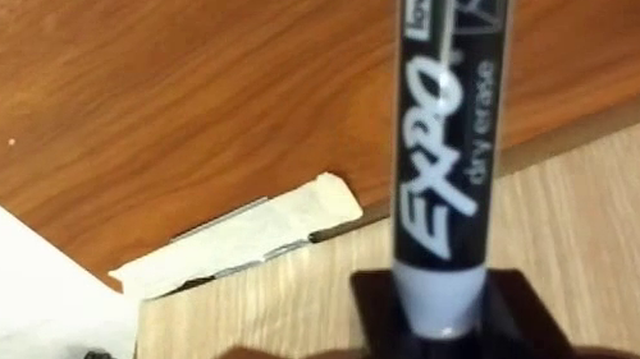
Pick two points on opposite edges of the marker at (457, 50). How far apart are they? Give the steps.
Physical size ≈ 1.5 cm
Edges: (400, 47), (507, 54)
Apparent size = √((507 − 400)² + (54 − 47)²) = 107 px
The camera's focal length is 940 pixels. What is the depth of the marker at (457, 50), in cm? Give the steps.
Distance = focal length × physical size ÷ apparent size = 940 × 1.5 ÷ 107 = 13.2 cm
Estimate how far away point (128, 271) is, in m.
0.393
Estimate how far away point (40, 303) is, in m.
1.701
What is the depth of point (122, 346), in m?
1.778
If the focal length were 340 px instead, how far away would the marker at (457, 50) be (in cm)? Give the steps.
Distance = focal length × physical size ÷ apparent size = 340 × 1.5 ÷ 107 = 4.8 cm
